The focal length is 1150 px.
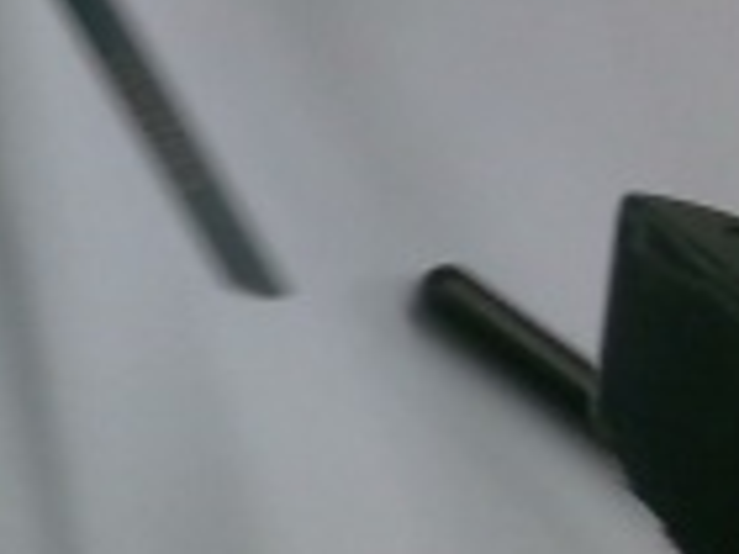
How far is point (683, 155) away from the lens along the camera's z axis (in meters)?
0.250

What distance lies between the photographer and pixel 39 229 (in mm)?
225

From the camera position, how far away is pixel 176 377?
8.57 inches

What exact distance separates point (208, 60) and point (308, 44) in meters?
0.022

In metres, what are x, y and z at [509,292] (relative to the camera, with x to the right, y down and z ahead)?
(0.026, 0.003, 0.233)

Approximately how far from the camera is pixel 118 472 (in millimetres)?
209

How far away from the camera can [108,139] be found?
0.769ft

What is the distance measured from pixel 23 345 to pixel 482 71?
0.113 metres

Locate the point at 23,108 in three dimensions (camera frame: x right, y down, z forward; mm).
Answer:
(-74, -36, 235)

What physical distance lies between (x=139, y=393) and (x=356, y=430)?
0.135 ft

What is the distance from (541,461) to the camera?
0.221 meters

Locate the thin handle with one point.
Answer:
[150,123]

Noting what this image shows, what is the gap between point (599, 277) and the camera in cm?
23.7

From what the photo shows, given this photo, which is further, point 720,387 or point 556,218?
point 556,218

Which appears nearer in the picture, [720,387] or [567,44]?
[720,387]

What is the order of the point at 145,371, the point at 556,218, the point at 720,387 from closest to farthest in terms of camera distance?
the point at 720,387 < the point at 145,371 < the point at 556,218

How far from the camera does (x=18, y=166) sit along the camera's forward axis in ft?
0.752

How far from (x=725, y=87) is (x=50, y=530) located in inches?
6.57
